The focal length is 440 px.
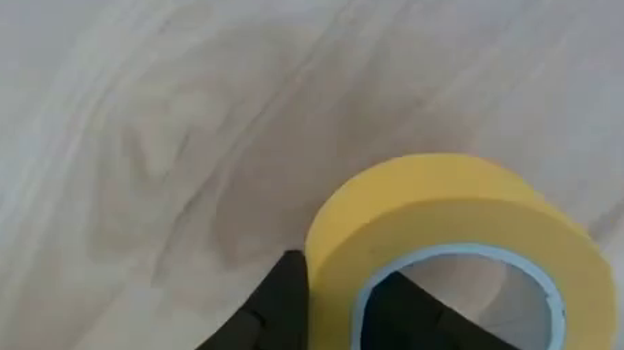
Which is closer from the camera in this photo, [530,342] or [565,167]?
[530,342]

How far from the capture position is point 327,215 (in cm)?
9.7

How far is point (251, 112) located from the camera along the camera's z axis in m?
0.11

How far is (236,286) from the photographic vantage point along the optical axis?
0.13 metres

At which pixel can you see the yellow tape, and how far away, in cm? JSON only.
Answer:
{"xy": [461, 274], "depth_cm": 12.9}

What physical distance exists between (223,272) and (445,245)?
6.7cm

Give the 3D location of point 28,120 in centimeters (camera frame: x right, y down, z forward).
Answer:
(-7.4, -1.4, 11.0)

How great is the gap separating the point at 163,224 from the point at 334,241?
58 millimetres

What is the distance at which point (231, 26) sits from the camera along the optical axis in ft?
0.35

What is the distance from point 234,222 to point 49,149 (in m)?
0.05

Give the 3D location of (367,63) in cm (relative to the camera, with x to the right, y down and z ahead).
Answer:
(1.3, -2.8, 11.2)

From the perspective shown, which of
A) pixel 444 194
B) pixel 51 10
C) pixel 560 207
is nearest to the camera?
pixel 444 194

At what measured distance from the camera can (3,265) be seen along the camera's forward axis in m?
0.12

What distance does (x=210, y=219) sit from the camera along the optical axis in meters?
0.12

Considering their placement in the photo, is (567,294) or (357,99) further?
(357,99)

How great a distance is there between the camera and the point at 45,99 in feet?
0.36

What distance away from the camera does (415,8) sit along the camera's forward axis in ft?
0.36

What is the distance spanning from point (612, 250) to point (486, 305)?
0.04 metres
